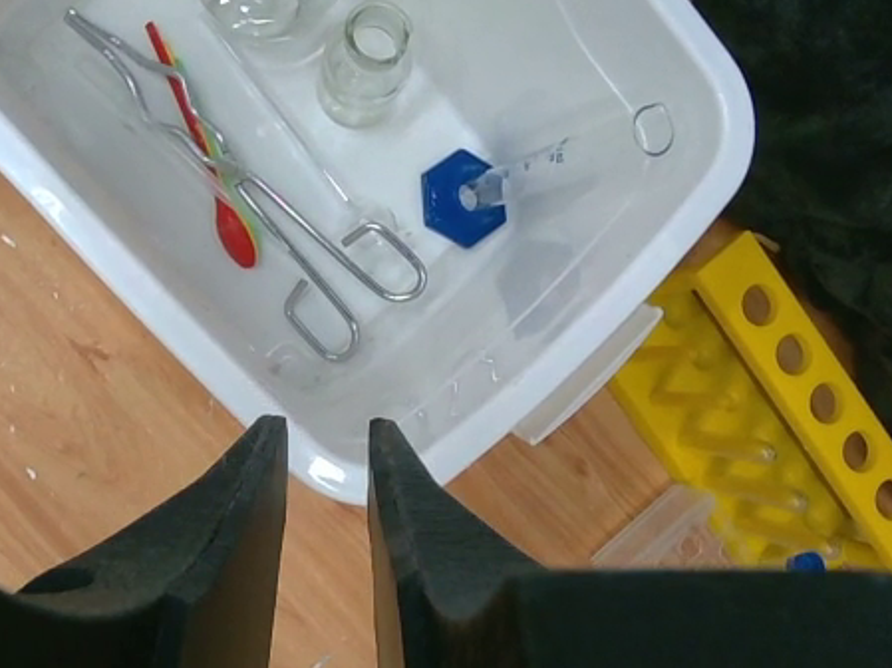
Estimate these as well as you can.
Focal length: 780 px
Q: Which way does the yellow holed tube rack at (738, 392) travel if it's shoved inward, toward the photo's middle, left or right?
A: left
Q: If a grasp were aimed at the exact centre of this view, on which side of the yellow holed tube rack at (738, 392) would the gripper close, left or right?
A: left
